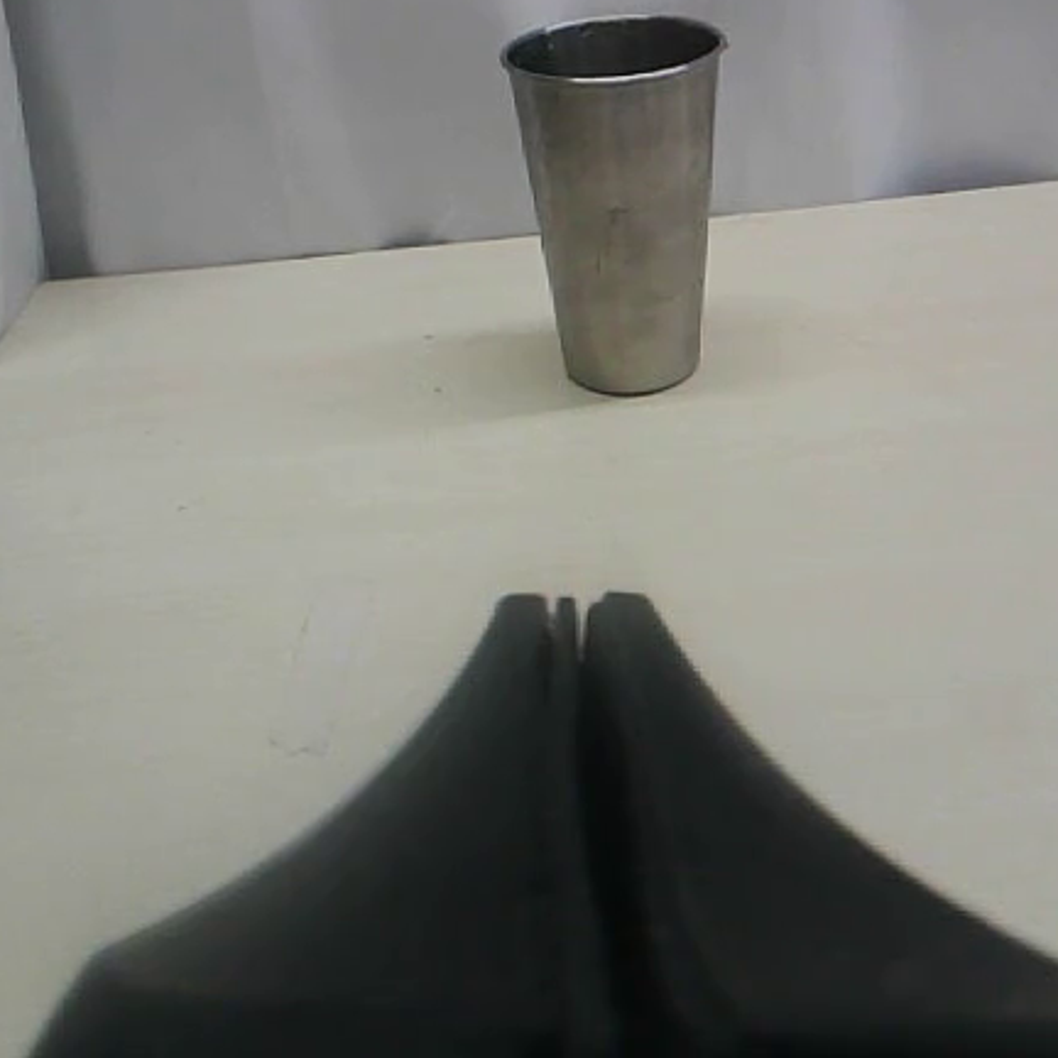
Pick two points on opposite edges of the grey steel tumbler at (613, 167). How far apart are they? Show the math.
Actual size ≈ 15.8 cm
Edges: (613, 18), (613, 393)
Size in the image = 393 − 18 = 375 px
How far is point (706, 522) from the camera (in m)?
0.438
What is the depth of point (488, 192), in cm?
66.5
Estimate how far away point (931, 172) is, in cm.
67.8
